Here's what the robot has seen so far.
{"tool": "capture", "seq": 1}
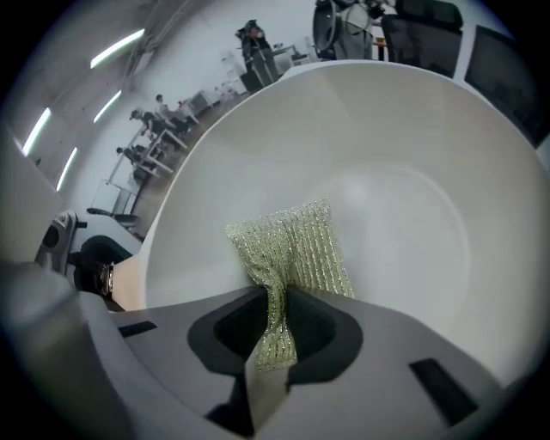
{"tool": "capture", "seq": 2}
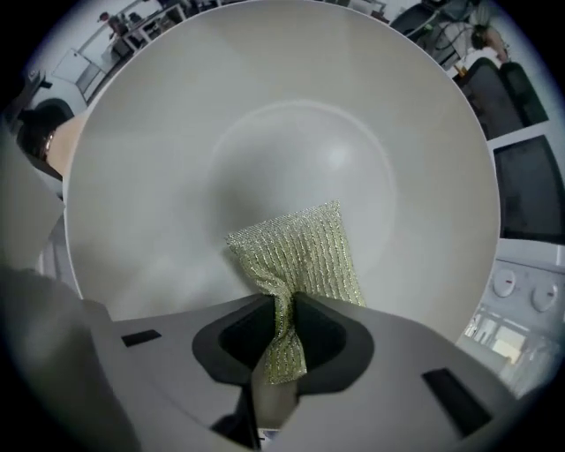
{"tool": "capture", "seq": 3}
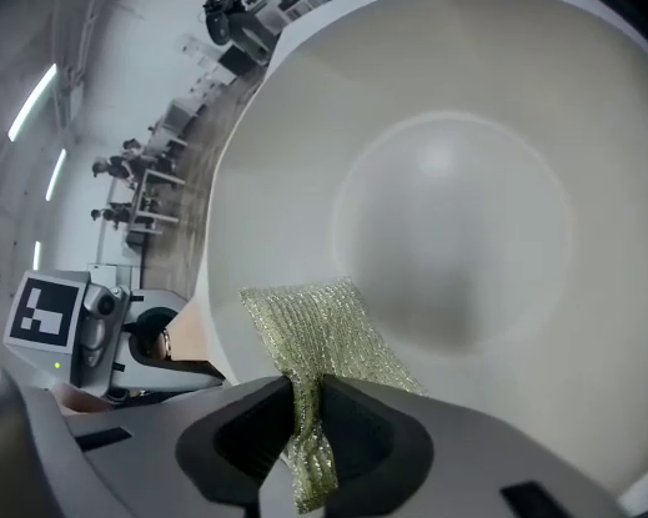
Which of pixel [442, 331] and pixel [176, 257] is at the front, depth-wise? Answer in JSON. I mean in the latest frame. {"value": "pixel [442, 331]"}
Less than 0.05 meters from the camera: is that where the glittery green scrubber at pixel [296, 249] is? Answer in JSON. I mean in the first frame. {"value": false}
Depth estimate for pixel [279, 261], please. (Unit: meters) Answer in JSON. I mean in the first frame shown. {"value_m": 0.113}
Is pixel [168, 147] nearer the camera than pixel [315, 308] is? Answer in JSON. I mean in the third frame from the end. {"value": false}
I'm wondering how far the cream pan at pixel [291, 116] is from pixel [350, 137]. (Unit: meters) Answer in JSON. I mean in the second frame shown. {"value_m": 0.063}
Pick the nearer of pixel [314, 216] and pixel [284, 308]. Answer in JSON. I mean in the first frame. {"value": "pixel [284, 308]"}
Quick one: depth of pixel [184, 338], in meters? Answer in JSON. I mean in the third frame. {"value_m": 0.133}
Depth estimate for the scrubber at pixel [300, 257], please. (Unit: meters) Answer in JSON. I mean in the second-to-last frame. {"value_m": 0.116}
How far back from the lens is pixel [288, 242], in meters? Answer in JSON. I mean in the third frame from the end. {"value_m": 0.117}
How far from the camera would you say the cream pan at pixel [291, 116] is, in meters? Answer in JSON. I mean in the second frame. {"value_m": 0.112}
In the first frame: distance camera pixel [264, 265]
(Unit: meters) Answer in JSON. {"value_m": 0.109}
